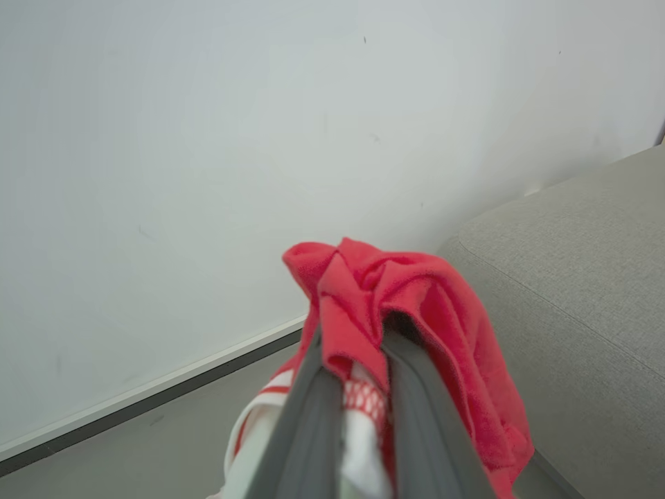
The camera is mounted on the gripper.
- viewer distance to the spot at column 3, row 394: 560 mm
- the spot at column 472, row 117 distance from the spot at column 298, row 37: 419 mm
- farther one between the spot at column 286, row 127 and the spot at column 30, row 82: The spot at column 286, row 127
